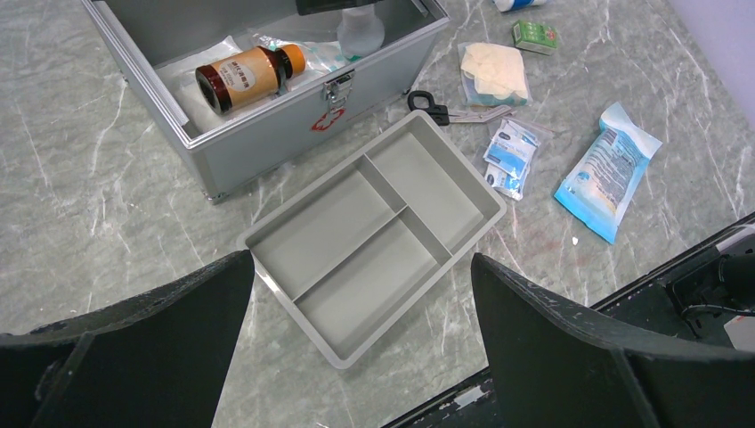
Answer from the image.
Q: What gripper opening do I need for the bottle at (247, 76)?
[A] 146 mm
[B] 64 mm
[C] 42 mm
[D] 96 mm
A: C
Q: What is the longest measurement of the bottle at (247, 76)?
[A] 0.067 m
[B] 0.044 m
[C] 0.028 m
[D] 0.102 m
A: D
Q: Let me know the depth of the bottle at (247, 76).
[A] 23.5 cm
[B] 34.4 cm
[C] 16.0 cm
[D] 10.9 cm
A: B
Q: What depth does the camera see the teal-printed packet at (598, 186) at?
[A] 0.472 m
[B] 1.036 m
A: A
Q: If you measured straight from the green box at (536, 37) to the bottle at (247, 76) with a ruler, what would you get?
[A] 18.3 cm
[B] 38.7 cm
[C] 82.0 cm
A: B
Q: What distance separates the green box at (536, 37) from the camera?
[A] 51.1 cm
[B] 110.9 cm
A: A
